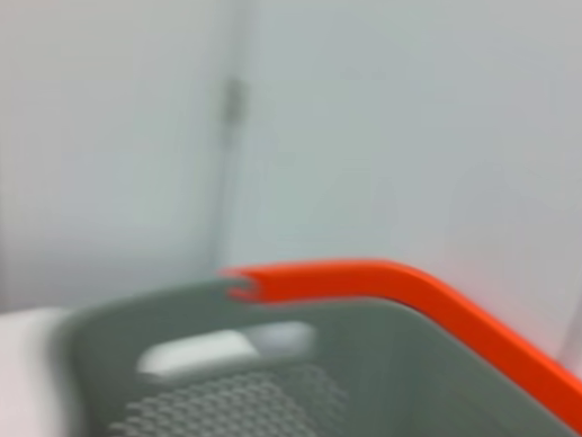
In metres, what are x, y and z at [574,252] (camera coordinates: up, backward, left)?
(-0.018, -0.368, -0.151)

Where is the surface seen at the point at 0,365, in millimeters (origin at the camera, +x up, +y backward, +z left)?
(-117, -549, 232)

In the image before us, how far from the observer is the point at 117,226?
0.710 m

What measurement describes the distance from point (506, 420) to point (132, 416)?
208mm

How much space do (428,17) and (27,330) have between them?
416 millimetres

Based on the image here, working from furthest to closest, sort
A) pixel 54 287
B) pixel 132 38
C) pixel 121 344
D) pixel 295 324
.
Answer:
pixel 54 287 → pixel 132 38 → pixel 295 324 → pixel 121 344

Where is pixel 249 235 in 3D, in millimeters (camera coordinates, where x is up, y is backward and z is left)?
(-17, -657, 40)

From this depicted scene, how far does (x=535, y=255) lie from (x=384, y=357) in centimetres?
11.4

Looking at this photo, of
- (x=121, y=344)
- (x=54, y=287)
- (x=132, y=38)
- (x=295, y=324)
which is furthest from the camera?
(x=54, y=287)

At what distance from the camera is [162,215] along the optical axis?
2.356 feet

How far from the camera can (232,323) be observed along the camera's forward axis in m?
0.393

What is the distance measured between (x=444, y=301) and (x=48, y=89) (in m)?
0.403

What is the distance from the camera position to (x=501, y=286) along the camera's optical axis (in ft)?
1.335

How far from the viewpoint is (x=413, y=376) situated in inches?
16.82

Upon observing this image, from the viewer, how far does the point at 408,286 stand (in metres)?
0.424

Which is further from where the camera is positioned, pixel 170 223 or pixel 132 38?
pixel 170 223

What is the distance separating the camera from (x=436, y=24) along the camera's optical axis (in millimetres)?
422

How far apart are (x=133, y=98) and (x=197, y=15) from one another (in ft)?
0.324

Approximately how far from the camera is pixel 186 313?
37.4 centimetres

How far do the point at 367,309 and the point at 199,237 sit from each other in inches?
14.13

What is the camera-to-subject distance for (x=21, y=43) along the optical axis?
0.580m

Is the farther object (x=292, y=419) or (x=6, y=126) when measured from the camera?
(x=6, y=126)

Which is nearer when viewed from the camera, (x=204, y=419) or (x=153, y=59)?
(x=204, y=419)
